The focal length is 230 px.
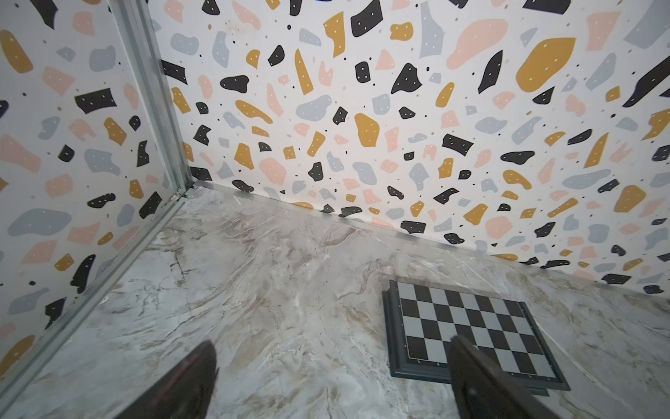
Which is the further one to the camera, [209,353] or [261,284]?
[261,284]

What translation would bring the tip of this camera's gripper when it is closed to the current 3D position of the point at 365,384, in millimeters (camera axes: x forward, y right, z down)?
(218, 46, 160)

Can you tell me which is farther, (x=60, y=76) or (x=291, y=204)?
(x=291, y=204)

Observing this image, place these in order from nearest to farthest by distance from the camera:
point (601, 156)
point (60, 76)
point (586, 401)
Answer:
point (60, 76)
point (586, 401)
point (601, 156)

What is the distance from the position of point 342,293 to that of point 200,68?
0.42 meters

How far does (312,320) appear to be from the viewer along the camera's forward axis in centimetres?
35.7

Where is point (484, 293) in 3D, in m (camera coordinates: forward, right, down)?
(0.451, 0.294, 0.140)

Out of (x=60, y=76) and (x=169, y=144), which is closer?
(x=60, y=76)

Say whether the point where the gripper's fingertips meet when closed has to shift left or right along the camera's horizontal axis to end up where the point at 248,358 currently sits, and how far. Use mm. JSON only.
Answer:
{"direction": "left", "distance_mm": 109}

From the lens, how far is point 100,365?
27.7 cm

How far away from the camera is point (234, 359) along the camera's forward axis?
305 mm

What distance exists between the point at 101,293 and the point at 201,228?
154mm

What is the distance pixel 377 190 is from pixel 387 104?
16.1cm

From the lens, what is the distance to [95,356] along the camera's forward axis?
0.924 feet

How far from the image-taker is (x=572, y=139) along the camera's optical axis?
14.92 inches

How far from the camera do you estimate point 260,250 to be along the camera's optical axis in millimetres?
421

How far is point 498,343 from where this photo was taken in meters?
0.35

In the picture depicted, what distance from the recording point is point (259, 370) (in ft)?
0.99

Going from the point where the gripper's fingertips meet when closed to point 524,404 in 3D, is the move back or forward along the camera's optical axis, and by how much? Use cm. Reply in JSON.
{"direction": "back", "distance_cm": 3.6}

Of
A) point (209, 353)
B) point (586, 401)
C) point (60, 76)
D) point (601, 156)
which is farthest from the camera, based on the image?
point (601, 156)

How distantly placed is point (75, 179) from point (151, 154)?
133 mm

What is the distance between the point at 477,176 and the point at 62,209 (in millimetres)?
654

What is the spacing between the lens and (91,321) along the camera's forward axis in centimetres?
30.4

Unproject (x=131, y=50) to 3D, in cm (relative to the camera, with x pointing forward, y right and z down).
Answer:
(34.9, -29.8, -23.2)

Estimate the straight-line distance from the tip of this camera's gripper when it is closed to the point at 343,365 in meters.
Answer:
0.27

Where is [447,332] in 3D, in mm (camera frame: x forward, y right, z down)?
(344, 170, 160)

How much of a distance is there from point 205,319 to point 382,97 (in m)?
0.41
